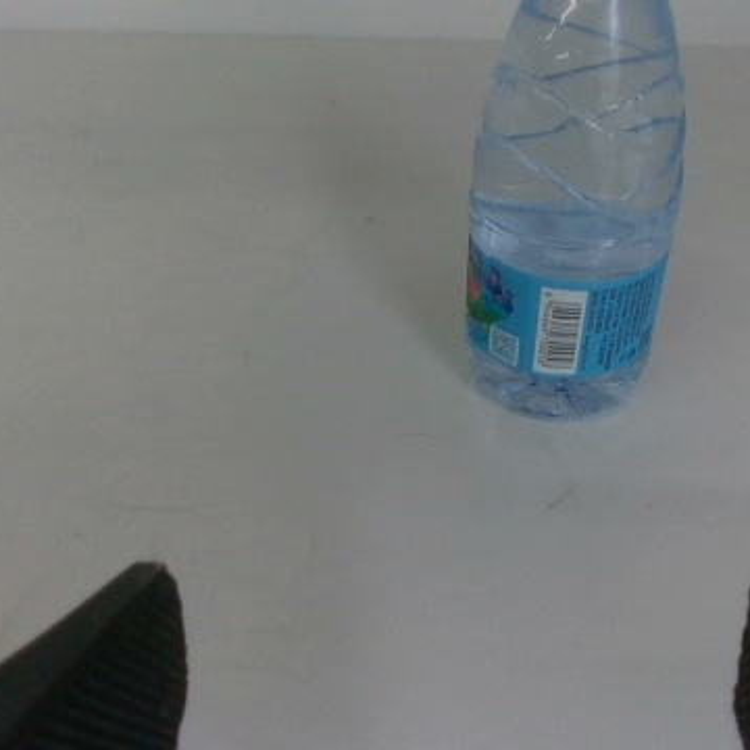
From the hand's current position, the bottle at (578, 146) is to the right.
In the camera picture, the jaws need to travel toward the bottle at (578, 146) by going up.
Ignoring sideways offset, the bottle at (578, 146) is ahead of the fingertips along the approach axis by 16 centimetres.
